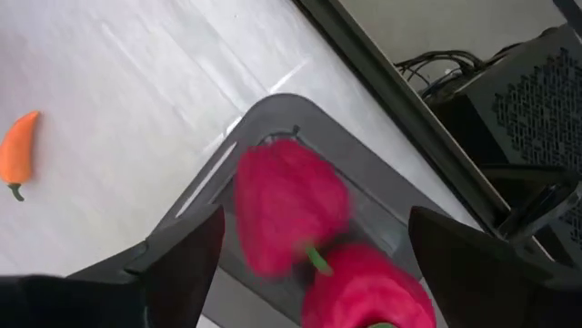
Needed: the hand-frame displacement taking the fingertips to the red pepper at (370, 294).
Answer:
Right: 0.034 m / down: 0.073 m / forward: 0.036 m
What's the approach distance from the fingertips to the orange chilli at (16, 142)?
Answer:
0.108 m
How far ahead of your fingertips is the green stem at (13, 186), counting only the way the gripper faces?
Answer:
0.099 m
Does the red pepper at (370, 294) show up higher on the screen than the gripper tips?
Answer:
No
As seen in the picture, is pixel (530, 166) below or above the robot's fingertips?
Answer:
Above
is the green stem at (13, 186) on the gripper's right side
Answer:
No
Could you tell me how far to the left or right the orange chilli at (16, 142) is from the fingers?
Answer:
Left: 0.211 m
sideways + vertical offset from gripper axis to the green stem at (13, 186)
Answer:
Left: 0.215 m / down: 0.034 m
